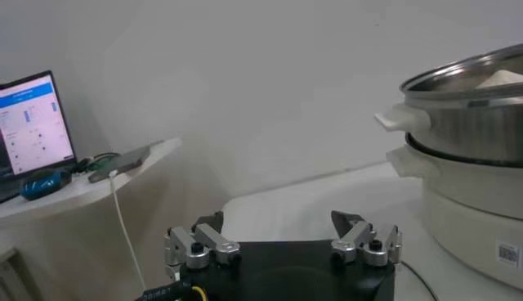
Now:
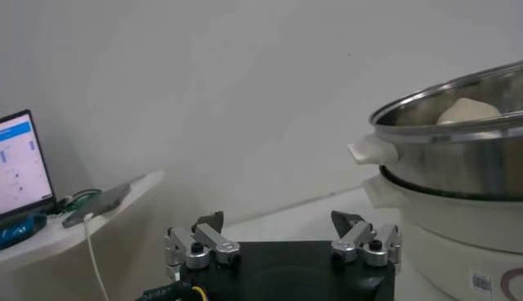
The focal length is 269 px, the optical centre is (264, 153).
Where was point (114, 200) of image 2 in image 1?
[137, 159]
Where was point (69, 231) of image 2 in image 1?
[96, 186]
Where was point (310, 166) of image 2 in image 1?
[327, 140]
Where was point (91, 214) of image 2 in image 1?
[116, 171]
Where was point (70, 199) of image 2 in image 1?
[92, 159]
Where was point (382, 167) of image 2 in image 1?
[409, 137]
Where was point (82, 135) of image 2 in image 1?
[102, 99]
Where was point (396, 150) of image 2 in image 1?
[429, 117]
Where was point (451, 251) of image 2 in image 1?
[477, 221]
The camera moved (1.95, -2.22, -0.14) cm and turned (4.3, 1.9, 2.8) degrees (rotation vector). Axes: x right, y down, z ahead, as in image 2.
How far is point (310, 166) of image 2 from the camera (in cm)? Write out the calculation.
Same point in image 1: (327, 140)
Lens distortion: small
With the camera's turn undone = (327, 140) rotated by (-4.3, -1.9, -2.8) degrees = (317, 157)
Shift in y = 157 − 166 = -9 px, too small to triangulate
Depth ≈ 69.3 cm
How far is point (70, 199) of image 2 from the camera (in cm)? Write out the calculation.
Same point in image 1: (92, 159)
Lens distortion: small
With the camera's turn undone = (92, 159) rotated by (-4.3, -1.9, -2.8) degrees = (79, 189)
Shift in y = 189 − 199 = -10 px
Pixels from centre = 189 − 153 = 36 px
Depth = (focal length × move down − pixels from centre × move ahead) / shift = (269 × (-2.22) − 36 × (-0.14)) / (-10) = (-597.18 − (-5.04)) / (-10) = -592.14 / (-10) = 59.2 cm
